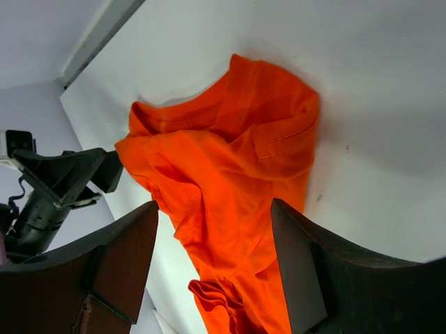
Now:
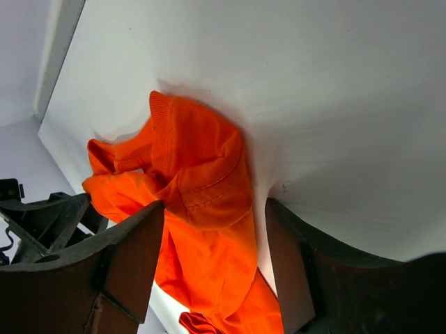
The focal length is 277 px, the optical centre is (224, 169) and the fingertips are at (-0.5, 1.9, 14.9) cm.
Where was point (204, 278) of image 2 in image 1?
[236, 239]
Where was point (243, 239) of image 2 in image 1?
[299, 193]
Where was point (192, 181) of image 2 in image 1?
[268, 133]
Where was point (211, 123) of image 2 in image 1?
[291, 86]
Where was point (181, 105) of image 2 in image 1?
[264, 68]
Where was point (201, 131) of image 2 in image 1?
[279, 92]
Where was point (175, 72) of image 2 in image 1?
[259, 38]
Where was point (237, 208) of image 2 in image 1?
[304, 161]
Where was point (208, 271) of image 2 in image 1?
[246, 229]
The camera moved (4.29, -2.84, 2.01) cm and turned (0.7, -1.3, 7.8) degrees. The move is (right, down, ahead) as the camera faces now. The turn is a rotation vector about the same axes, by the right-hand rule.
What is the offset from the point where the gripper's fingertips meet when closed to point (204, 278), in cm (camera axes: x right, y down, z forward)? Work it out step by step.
Same point in image 1: (236, 239)
Lens distortion: small
With the camera's turn undone = (236, 239) rotated by (-0.7, 1.3, -7.8) degrees = (252, 240)
Disparity in x = 252 - 204 = 48 px
Pixels from centre = 252 - 224 = 28 px
Depth = (focal length · move right - pixels from centre · move ahead) / disparity = (277 · 4.29 - 28 · 2.01) / 48 = (1188.33 - 56.28) / 48 = 1132.05 / 48 = 23.6 cm
Right of the camera ≈ -1.7 cm
Down from the camera ≈ 9.4 cm
From the fingertips = (right, down, depth) - fingertips = (-1.7, 9.4, 23.6) - (-0.5, 1.9, 14.9) = (-1.2, 7.5, 8.7) cm
Between the fingers? no
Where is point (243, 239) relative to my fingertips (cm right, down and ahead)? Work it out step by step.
Same point in image 1: (299, 193)
Lens distortion: small
With the camera's turn undone = (299, 193) rotated by (-0.7, 1.3, -7.8) degrees = (309, 186)
Disparity in x = 309 - 243 = 66 px
Pixels from centre = 309 - 224 = 85 px
Depth = (focal length · move right - pixels from centre · move ahead) / disparity = (277 · 4.29 - 85 · 2.01) / 66 = (1188.33 - 170.85) / 66 = 1017.48 / 66 = 15.4 cm
Right of the camera = (x - centre x) · depth / focal length = (243 - 224) · 15.4 / 277 = 1.1 cm
Down from the camera = (y - centre y) · depth / focal length = (239 - 169) · 15.4 / 277 = 3.9 cm
From the fingertips = (right, down, depth) - fingertips = (1.1, 3.9, 15.4) - (-0.5, 1.9, 14.9) = (1.6, 2.0, 0.5) cm
Between the fingers? maybe
